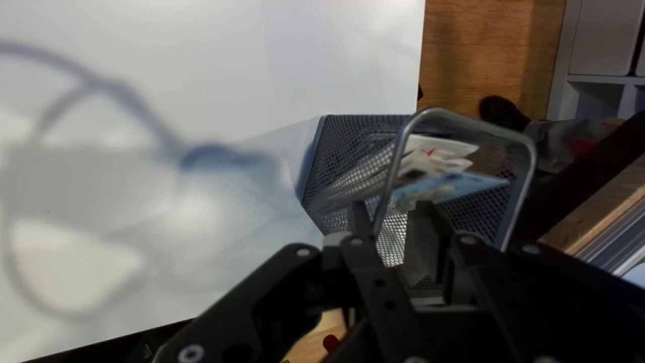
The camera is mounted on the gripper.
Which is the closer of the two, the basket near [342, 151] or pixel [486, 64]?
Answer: The basket near [342, 151]
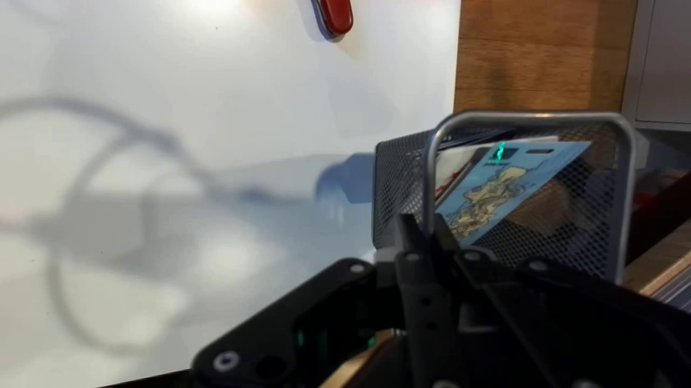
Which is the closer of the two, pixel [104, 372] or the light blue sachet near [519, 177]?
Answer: The light blue sachet near [519, 177]
